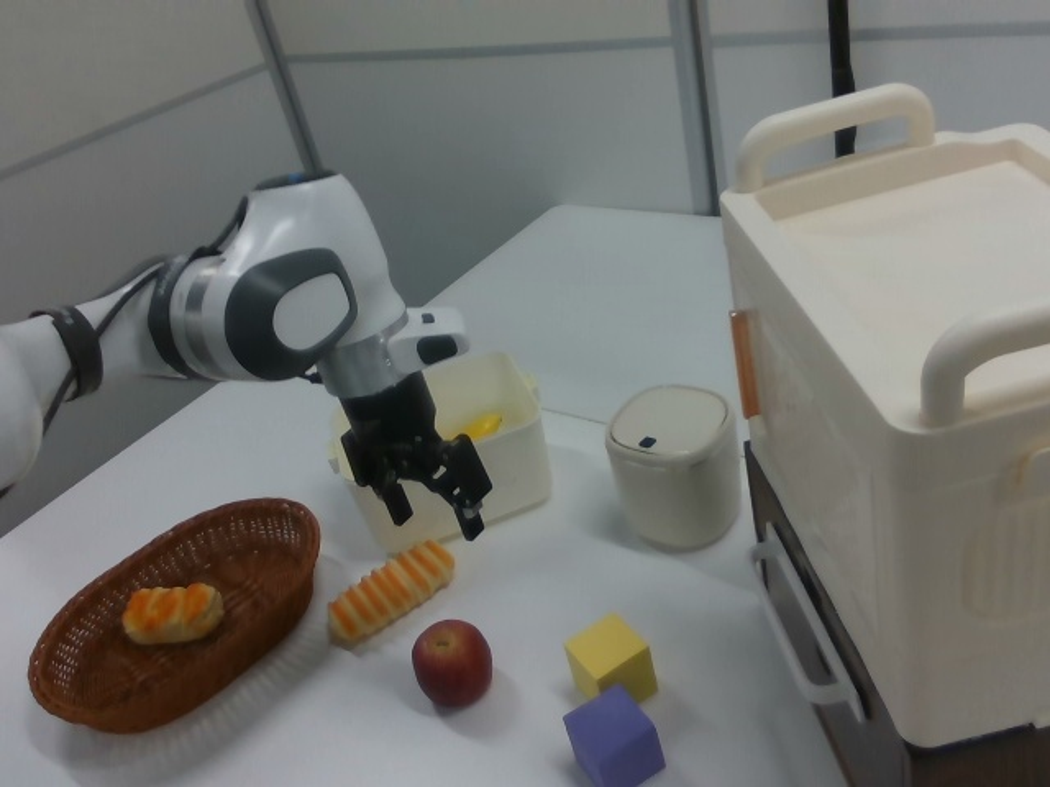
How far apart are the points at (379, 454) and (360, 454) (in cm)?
3.4
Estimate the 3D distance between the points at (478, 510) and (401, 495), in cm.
10.0
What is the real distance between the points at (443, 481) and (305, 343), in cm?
20.6
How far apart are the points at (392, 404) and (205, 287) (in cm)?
18.5
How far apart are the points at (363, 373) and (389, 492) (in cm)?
17.2
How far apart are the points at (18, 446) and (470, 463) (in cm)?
37.5
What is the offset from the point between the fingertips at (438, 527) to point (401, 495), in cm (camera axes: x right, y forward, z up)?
-3.8, 2.0, 2.7
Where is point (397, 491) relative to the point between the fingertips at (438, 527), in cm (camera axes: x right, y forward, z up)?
-4.0, 1.6, 3.2
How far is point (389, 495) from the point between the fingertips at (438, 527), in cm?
5.5
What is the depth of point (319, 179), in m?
0.747
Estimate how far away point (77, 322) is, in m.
0.711
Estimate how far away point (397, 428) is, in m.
0.835
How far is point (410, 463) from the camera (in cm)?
86.3
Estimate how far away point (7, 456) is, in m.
0.556
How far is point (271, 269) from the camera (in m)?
0.708
